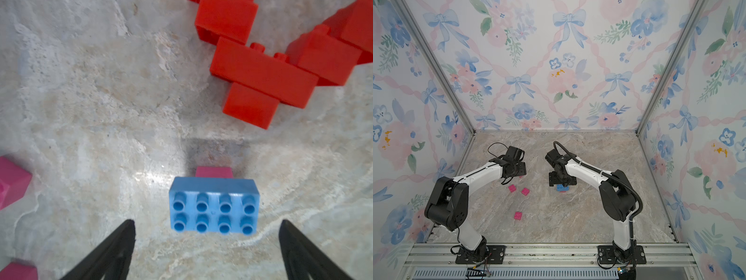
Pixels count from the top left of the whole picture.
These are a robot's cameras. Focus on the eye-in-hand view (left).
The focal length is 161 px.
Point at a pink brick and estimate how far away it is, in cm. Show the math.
Position in the image: (214, 172)
Endpoints: (196, 171), (232, 172)
Span in pixels = √((232 − 196)² + (172 − 171)²) = 36 px
Actual span ≈ 3.2 cm
Distance from the camera = focal length × actual span / span in pixels = 161 × 3.2 / 36 = 14.3 cm
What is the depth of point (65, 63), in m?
0.129
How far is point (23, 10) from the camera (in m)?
0.121
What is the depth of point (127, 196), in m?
0.160
